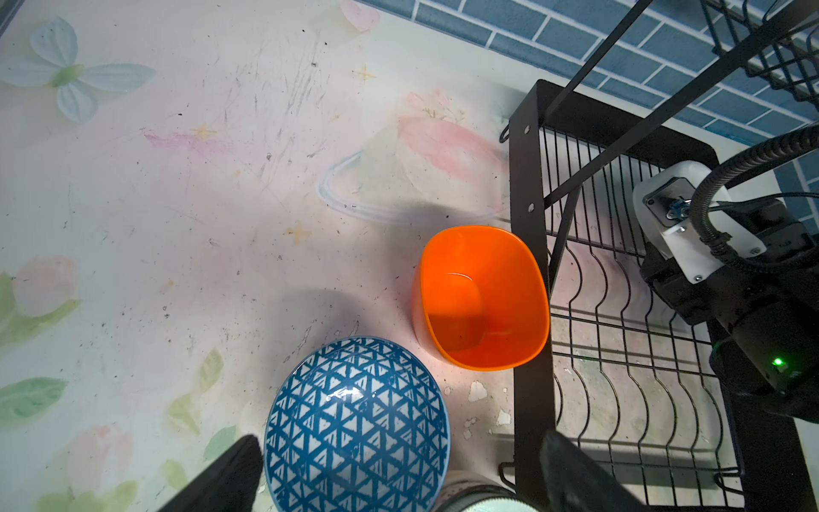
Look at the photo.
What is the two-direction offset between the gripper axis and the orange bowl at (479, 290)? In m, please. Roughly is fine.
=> right by 0.09 / down by 0.07
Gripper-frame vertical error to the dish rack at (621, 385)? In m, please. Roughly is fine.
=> down by 0.16
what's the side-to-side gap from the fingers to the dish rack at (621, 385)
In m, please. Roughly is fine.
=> right by 0.25
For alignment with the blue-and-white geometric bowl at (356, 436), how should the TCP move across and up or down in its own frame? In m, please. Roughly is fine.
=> left by 0.03 / down by 0.12
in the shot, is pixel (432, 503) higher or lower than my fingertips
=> lower
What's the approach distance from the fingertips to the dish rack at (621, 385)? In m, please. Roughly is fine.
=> 0.17
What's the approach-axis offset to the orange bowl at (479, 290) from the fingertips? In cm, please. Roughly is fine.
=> 21
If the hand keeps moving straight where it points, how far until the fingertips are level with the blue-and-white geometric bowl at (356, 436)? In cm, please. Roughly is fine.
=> 8
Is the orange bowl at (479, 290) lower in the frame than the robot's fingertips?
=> no
